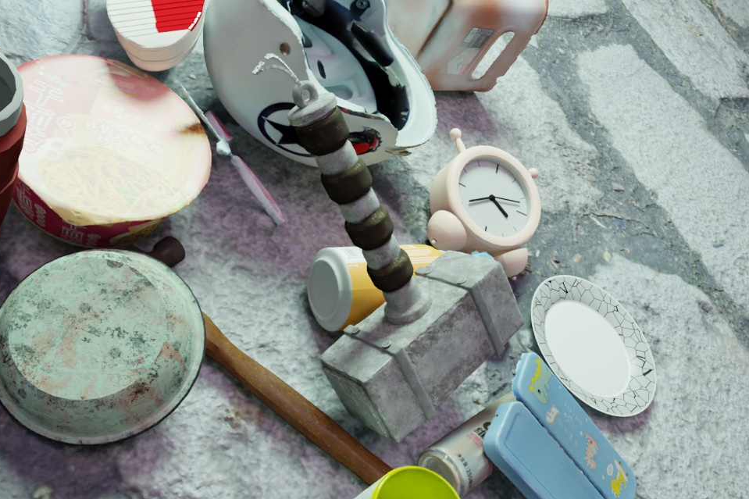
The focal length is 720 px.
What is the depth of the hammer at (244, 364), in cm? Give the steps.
Opposite edges: (151, 247), (371, 483)
Actual span parallel to the image plane ~ 27.6 cm
Span in the image = sqrt((371 - 151)**2 + (483 - 247)**2) = 323 px
Distance = focal length * actual span / span in the image = 720 * 27.6 / 323 = 61.5 cm
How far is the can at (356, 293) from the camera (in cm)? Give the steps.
Opposite edges: (324, 330), (427, 245)
Actual span parallel to the image plane ~ 13.2 cm
Span in the image = sqrt((427 - 324)**2 + (330 - 245)**2) = 134 px
Distance = focal length * actual span / span in the image = 720 * 13.2 / 134 = 70.9 cm
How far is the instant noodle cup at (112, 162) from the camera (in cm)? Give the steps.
Opposite edges: (18, 158), (211, 158)
Actual span parallel to the image plane ~ 16.8 cm
Span in the image = 211 - 18 = 193 px
Distance = focal length * actual span / span in the image = 720 * 16.8 / 193 = 62.7 cm
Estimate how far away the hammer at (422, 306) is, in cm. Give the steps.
Opposite edges: (253, 69), (513, 336)
Actual span parallel to the image plane ~ 30.6 cm
Span in the image = sqrt((513 - 253)**2 + (336 - 69)**2) = 373 px
Distance = focal length * actual span / span in the image = 720 * 30.6 / 373 = 59.1 cm
